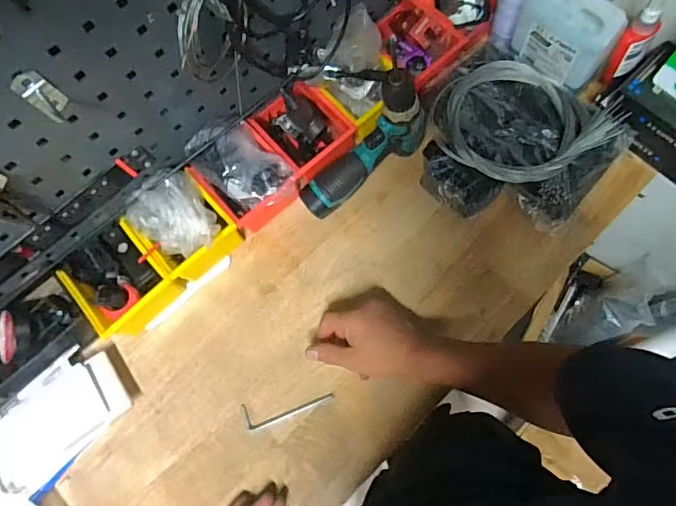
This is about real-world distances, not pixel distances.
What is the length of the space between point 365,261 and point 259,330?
0.169 m

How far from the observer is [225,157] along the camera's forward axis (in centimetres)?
62.4

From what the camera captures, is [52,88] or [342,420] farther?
[342,420]

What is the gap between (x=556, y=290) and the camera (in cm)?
117.6

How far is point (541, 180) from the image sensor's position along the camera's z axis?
2.017ft

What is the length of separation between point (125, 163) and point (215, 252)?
0.164 meters

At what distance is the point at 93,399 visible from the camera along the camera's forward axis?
64.8 cm

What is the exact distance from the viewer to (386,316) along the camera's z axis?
590 millimetres

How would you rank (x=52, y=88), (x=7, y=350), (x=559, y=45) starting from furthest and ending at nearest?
(x=7, y=350)
(x=559, y=45)
(x=52, y=88)

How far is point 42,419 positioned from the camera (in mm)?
647

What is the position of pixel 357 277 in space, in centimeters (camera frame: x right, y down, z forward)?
(2.9, 3.3, 67.8)

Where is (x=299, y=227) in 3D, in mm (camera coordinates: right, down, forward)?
(-53, -38, 702)

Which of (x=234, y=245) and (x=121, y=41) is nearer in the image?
(x=121, y=41)

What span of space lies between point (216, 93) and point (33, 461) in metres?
0.503

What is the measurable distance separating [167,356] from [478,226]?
0.452m

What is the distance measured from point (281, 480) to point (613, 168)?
1.954ft

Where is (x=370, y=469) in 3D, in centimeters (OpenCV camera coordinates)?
(4.3, 26.6, 62.3)

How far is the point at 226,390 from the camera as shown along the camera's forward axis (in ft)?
2.155

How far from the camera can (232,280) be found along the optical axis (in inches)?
27.17

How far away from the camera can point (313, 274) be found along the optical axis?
26.79 inches

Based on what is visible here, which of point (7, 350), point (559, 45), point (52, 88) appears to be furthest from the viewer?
point (7, 350)

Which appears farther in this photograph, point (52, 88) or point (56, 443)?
point (56, 443)

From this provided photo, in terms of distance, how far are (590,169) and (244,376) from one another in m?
0.530
